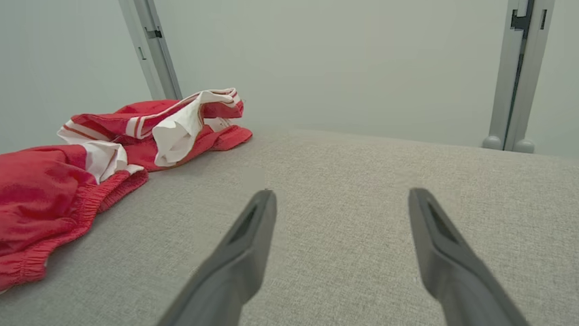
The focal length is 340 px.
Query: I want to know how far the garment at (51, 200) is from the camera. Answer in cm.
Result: Roughly 35.3 centimetres
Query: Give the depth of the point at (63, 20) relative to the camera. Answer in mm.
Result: Roughly 891 millimetres
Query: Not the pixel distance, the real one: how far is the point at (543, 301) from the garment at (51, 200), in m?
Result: Roughly 0.436 metres
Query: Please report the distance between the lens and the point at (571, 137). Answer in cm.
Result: Roughly 62.6 centimetres
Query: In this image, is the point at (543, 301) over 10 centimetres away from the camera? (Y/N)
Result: Y
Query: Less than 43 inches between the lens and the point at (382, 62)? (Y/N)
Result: Y
